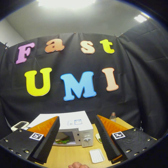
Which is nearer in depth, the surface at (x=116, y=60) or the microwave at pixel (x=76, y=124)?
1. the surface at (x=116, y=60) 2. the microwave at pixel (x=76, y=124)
2
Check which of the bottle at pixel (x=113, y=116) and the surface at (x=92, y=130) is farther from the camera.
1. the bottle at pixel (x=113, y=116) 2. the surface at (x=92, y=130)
1
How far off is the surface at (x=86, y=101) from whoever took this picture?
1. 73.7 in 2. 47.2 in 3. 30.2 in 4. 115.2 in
3
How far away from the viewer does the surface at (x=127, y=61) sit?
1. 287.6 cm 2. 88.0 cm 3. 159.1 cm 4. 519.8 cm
2
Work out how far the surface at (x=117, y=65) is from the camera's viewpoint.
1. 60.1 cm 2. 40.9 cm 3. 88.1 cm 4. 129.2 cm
3
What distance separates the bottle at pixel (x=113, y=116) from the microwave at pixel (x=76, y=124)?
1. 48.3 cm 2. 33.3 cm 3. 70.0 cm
2
